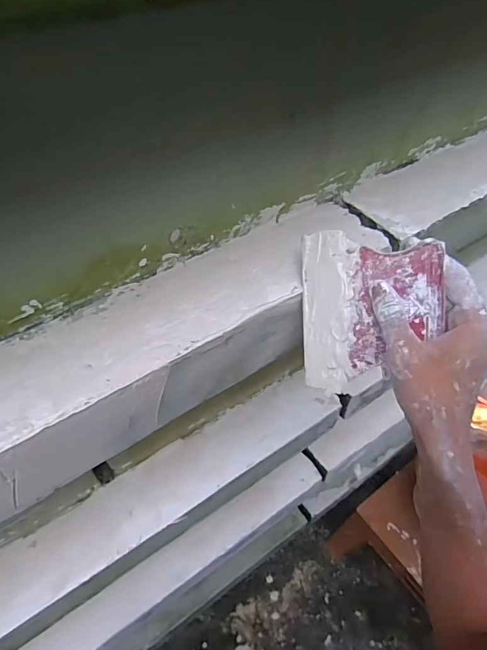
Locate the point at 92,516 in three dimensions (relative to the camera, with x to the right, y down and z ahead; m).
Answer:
(-0.179, 0.231, 0.496)

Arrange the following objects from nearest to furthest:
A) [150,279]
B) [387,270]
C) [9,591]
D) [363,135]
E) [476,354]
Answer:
[476,354]
[387,270]
[150,279]
[363,135]
[9,591]

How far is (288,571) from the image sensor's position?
1.35 meters

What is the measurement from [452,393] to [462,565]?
0.16 m

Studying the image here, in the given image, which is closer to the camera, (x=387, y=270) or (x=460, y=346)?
(x=460, y=346)

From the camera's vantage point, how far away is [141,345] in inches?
12.26

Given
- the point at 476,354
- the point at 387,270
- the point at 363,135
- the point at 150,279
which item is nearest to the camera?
the point at 476,354

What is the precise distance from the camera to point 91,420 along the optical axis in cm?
29.0

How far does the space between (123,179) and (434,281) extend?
9.37 inches

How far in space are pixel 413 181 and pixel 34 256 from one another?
0.37 meters

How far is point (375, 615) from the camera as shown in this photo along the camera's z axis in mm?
1257

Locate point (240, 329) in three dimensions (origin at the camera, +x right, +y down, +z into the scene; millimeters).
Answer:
(-1, 5, 327)

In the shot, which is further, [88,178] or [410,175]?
[410,175]

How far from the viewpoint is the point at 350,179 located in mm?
426

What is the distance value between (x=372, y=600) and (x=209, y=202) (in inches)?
56.63

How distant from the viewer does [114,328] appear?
32.2 cm

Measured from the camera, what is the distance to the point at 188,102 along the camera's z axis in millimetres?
310

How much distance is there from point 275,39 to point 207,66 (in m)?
0.05

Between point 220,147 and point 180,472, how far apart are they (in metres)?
0.39

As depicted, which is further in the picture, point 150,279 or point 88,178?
point 150,279

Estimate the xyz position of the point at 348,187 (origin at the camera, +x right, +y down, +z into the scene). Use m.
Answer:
(0.108, -0.138, 0.429)

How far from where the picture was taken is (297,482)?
804 millimetres

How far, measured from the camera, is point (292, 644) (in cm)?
122.2
